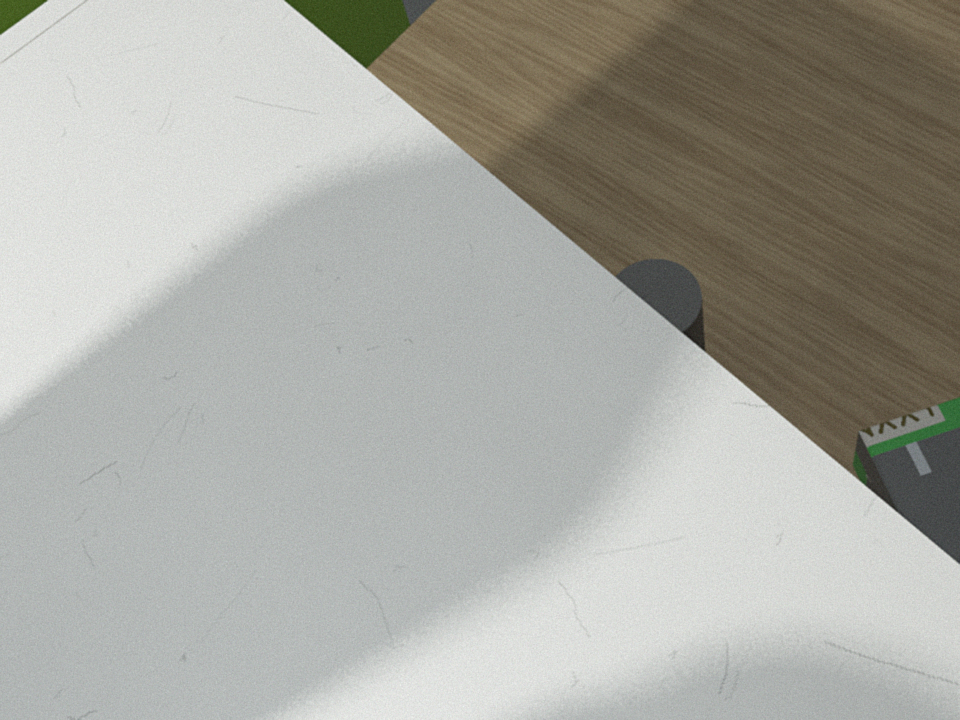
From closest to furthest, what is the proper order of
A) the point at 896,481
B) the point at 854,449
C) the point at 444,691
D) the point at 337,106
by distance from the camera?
1. the point at 444,691
2. the point at 337,106
3. the point at 896,481
4. the point at 854,449

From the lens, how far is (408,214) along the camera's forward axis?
0.25 metres

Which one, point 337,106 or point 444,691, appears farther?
point 337,106

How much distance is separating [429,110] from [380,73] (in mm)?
35

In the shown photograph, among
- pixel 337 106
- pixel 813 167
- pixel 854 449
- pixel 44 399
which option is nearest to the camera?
pixel 44 399

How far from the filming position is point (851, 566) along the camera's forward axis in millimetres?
203

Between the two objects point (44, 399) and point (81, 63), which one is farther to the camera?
point (81, 63)

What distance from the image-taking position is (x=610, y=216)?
52.6cm

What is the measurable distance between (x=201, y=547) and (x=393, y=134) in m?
0.09

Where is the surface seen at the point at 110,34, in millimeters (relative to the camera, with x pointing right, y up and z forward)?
(-85, 75, 292)

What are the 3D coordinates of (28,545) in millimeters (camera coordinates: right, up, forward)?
(-83, -34, 232)

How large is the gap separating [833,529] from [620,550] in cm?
3.5

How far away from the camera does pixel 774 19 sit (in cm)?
55.9

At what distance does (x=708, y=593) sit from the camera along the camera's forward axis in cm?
20.5

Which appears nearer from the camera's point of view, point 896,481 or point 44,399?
point 44,399

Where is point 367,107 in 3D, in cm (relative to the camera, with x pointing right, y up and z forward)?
(-2.4, 5.3, 26.7)

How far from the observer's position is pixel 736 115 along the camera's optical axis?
1.767 feet

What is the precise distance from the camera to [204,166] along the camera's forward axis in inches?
10.53

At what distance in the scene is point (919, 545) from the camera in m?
0.20

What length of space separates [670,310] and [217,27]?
0.22 m

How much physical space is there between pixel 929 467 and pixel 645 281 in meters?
0.12

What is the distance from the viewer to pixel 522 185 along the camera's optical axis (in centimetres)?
54.2

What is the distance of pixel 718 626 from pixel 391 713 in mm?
54
